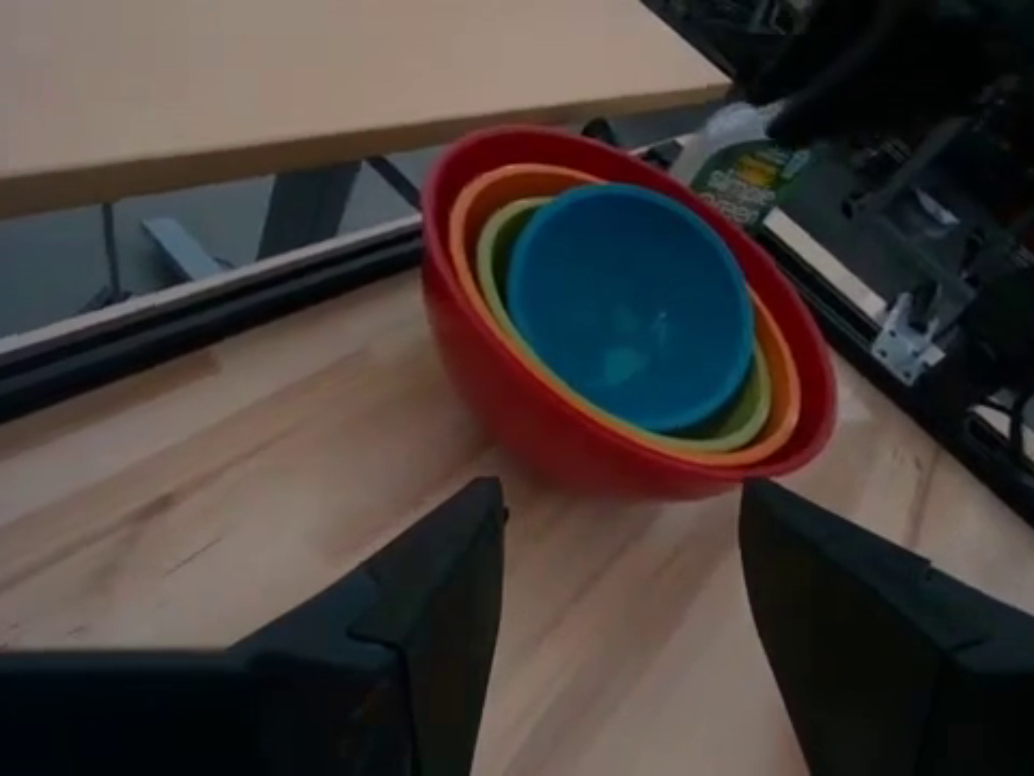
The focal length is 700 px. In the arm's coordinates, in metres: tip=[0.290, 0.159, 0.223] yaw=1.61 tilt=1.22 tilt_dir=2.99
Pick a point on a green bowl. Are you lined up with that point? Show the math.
Green bowl: at (729, 430)
Going straight down, the gripper lands: below the picture
Error right in the picture ≈ 0.154 m
Error up in the picture ≈ 0.206 m
Picture right, in the arm's axes = (cos(yaw), sin(yaw)) = (cos(1.61), sin(1.61)) = (-0.039, 0.999)
Picture up, in the arm's axes = (-sin(yaw), cos(yaw)) = (-0.999, -0.039)
Move = error right × picture right + error up × picture up = 0.154 × (-0.039, 0.999) + 0.206 × (-0.999, -0.039) = (-0.212, 0.146) m
New position = tip + move = (0.290, 0.159) + (-0.212, 0.146) = (0.078, 0.305) m
Length of the move = √((-0.212)² + 0.146²) = 0.257 m
Lined up (within 0.02 m)? 0.257 ≥ 0.02, so no
